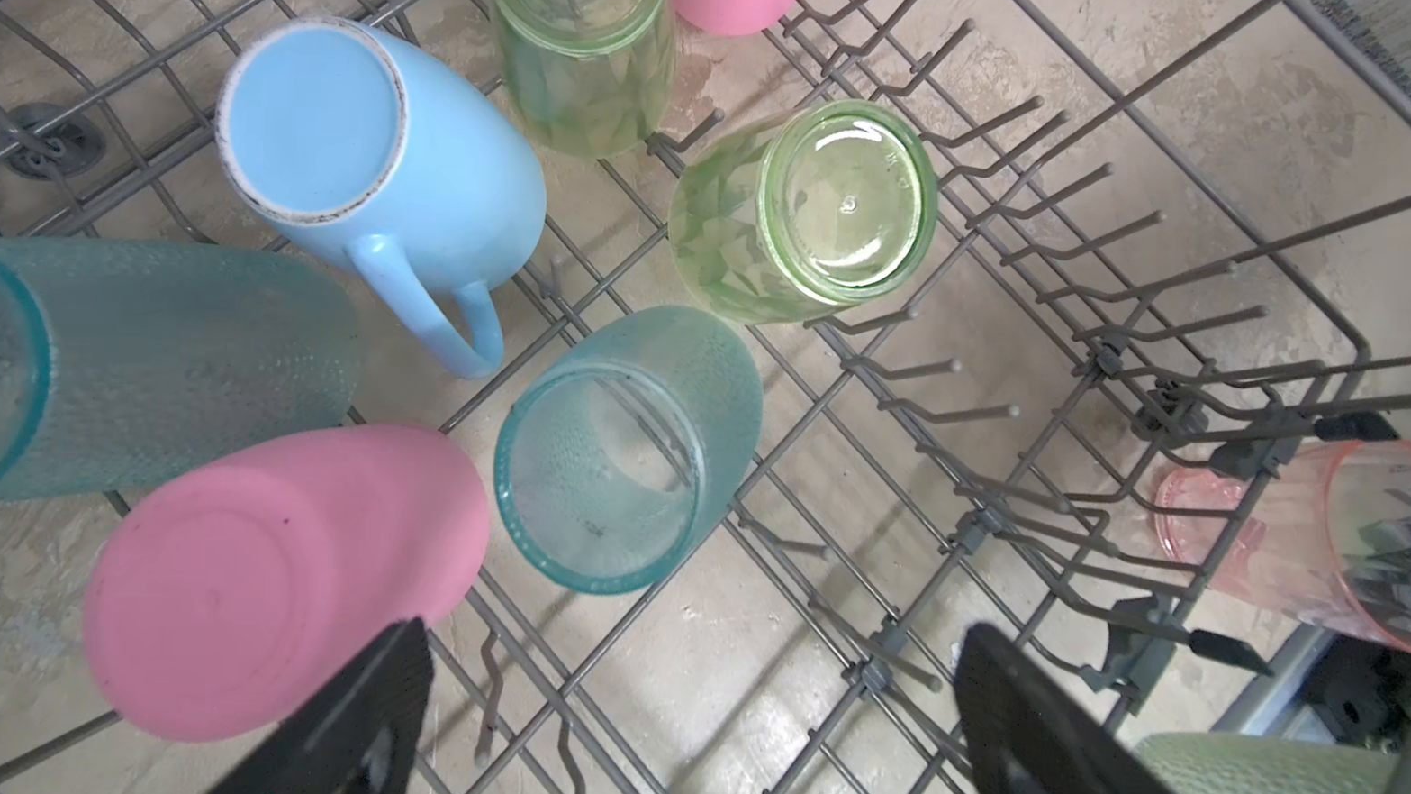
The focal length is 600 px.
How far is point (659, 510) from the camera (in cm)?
15.4
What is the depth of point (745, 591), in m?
0.297
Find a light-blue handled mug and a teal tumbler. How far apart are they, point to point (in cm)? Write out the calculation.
Light-blue handled mug: pixel (373, 156), depth ≈ 17.5 cm
Teal tumbler: pixel (67, 366), depth ≈ 14.4 cm
Offset in the image plane ≈ 7.9 cm
Depth offset = 17.5 - 14.4 = 3.1 cm
Distance = √(offset in the image plane² + depth offset²) = √(7.9² + 3.1²) = 8.5 cm
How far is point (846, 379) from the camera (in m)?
0.306
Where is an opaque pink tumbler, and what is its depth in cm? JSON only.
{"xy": [324, 535], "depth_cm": 15.0}
